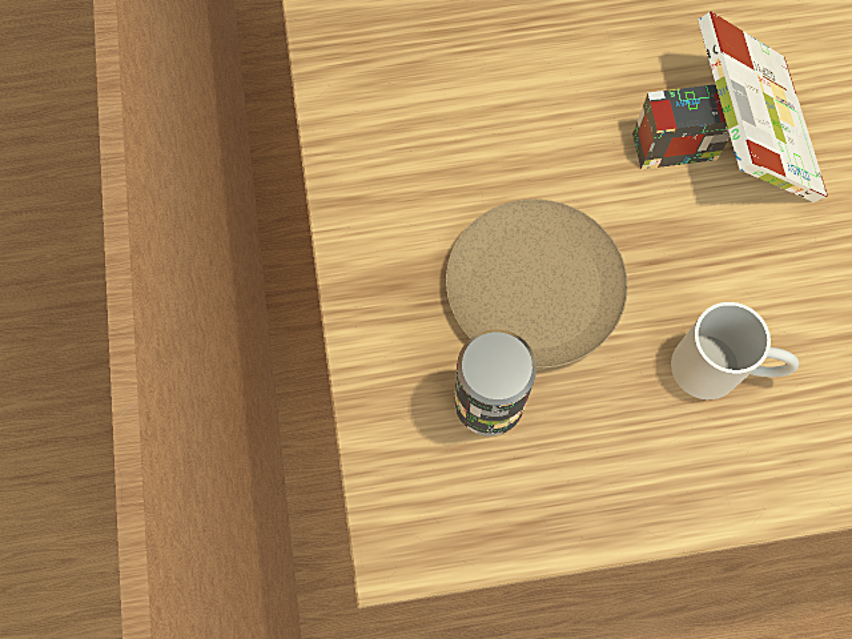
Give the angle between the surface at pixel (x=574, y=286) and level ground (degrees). 0 degrees
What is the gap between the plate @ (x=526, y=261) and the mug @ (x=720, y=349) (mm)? 59 mm
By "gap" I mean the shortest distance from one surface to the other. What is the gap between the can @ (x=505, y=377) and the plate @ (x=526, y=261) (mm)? 5 mm
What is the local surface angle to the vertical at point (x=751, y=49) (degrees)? 48 degrees
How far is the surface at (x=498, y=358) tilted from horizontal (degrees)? 0 degrees
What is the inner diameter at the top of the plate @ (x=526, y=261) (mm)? 173 mm
